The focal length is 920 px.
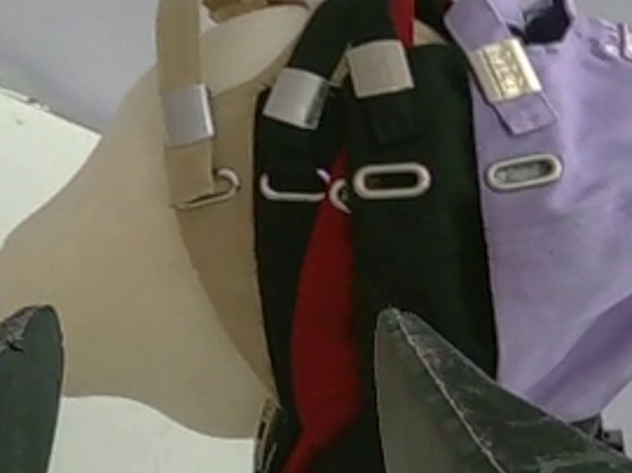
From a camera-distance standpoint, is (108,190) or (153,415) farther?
(153,415)

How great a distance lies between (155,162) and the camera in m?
0.343

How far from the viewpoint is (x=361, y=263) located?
31.3 cm

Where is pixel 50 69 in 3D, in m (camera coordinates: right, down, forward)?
(-0.251, -0.158, 0.849)

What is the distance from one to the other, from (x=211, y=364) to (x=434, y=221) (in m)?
0.118

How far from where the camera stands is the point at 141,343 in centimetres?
39.1

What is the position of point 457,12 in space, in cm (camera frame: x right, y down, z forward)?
(5.0, -7.9, 32.8)

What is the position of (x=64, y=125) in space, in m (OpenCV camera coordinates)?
(-0.243, -0.107, 0.871)

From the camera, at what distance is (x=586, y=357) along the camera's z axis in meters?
0.328

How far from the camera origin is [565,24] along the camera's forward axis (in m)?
0.338

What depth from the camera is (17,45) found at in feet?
2.643

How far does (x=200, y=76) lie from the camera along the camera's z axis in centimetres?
33.1

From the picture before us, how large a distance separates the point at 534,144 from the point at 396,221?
53 mm

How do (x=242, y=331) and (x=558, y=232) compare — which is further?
(x=242, y=331)

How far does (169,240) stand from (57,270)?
9.6 centimetres

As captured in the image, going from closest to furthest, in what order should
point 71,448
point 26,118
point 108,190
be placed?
point 108,190
point 71,448
point 26,118

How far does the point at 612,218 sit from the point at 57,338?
0.715ft

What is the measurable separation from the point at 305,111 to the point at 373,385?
0.106 metres

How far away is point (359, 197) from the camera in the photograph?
1.005ft

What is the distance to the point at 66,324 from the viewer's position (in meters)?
0.420

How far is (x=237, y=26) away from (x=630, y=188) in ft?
0.509

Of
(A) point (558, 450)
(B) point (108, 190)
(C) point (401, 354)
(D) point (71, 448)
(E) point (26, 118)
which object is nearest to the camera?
(A) point (558, 450)

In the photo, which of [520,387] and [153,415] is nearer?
[520,387]
